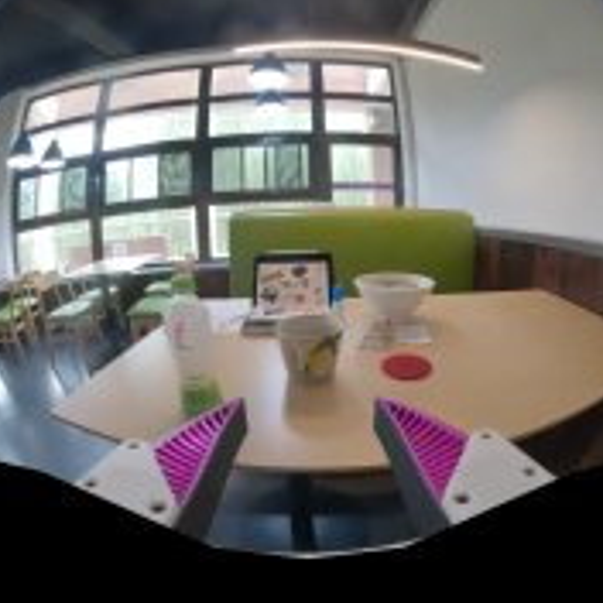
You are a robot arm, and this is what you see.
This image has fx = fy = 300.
### Tell me the distance between the camera and the spot at pixel (x=173, y=101).
approximately 2.7 m

### How far from the camera would you say the spot at pixel (x=128, y=255) is?
approximately 3.1 m

### How far is the spot at pixel (x=272, y=238) from the spot at pixel (x=313, y=385)?
approximately 1.1 m

### Distance from the spot at pixel (x=173, y=101) to the spot at pixel (x=128, y=255)?
approximately 1.9 m

### distance camera the spot at pixel (x=388, y=190)
approximately 3.3 m

### Compared with the spot at pixel (x=272, y=238), is the spot at pixel (x=313, y=385) farther from the camera? (Y/N)
N

